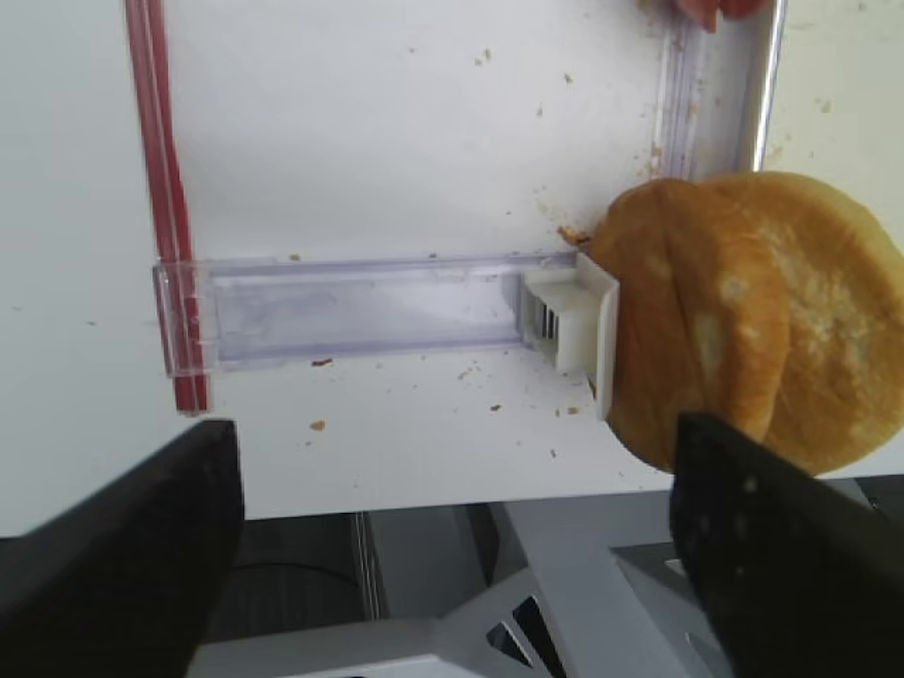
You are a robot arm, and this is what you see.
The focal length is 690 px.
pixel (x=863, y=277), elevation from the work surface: 0.079 metres
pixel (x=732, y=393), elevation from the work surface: 0.087 metres
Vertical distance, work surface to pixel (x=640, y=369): 0.055 metres
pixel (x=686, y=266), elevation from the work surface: 0.065 metres
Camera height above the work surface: 0.230 metres
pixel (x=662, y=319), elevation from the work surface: 0.060 metres
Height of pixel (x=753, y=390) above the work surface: 0.089 metres
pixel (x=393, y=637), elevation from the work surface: 0.020 metres
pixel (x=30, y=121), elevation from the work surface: 0.000 metres
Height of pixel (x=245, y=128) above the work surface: 0.000 metres
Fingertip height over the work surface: 0.127 metres
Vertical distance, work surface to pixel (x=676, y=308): 0.064 metres
